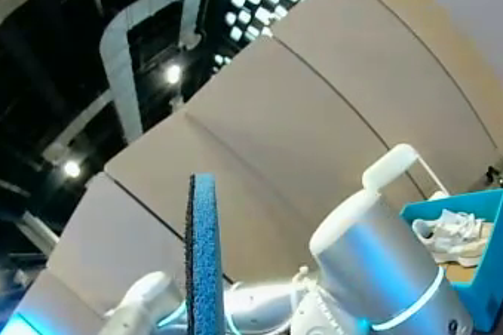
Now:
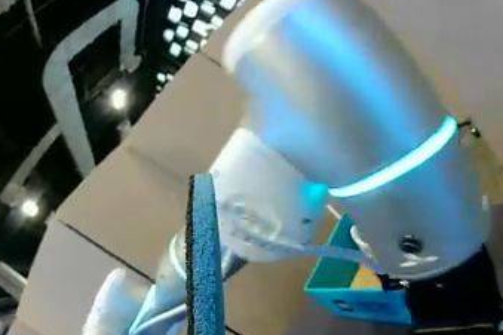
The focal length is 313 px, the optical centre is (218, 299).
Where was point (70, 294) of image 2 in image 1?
[106, 252]
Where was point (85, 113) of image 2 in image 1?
[138, 84]
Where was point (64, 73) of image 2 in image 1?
[122, 41]
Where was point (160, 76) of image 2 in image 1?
[218, 58]
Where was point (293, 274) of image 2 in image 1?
hidden
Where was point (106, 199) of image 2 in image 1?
[156, 162]
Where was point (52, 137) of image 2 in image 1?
[103, 102]
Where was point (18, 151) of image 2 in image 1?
[67, 112]
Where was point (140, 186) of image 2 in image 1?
[192, 154]
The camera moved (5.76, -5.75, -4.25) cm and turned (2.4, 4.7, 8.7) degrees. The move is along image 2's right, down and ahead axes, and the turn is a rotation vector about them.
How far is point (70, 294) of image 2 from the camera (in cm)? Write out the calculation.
Same point in image 1: (106, 252)
Lens distortion: too large to triangulate
Estimated depth ≈ 171.2 cm
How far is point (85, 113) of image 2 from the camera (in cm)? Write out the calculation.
Same point in image 1: (138, 84)
Lens distortion: too large to triangulate
Estimated depth ≈ 496.2 cm
